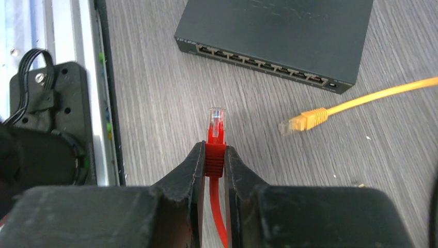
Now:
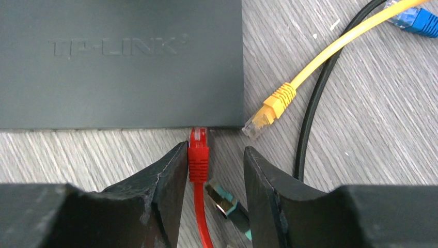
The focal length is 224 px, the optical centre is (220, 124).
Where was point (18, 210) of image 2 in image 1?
on the gripper
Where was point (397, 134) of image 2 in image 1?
out of view
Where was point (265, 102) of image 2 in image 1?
moved
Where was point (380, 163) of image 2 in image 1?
out of view
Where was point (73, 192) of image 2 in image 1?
on the gripper
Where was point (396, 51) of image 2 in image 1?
out of view
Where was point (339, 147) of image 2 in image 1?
out of view
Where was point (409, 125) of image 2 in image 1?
out of view
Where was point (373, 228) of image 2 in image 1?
on the gripper
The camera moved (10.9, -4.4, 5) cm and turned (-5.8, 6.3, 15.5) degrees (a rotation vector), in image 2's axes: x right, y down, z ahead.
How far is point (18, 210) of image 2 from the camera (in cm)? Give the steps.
Same point in image 1: it moves with the camera, so can't triangulate
Depth: about 3.2 cm
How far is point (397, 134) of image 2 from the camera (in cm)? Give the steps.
Same point in image 1: out of view, so can't triangulate
Depth: about 15.6 cm
